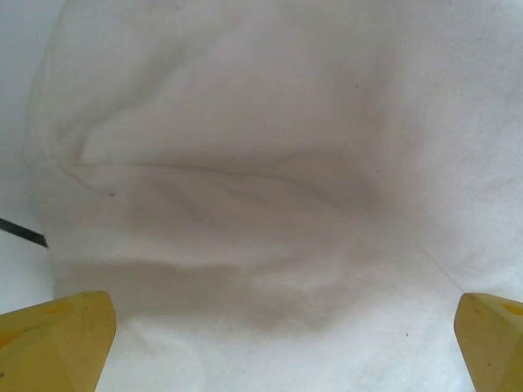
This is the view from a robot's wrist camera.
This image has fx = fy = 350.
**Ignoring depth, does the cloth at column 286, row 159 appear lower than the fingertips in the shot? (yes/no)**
No

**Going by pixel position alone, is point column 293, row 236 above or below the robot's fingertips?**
Above

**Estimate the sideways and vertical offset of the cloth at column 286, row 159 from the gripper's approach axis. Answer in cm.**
Right by 0.1 centimeters; up by 2.1 centimeters

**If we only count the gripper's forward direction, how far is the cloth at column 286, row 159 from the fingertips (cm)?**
5.5 centimeters

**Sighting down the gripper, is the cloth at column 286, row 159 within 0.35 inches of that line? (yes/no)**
No

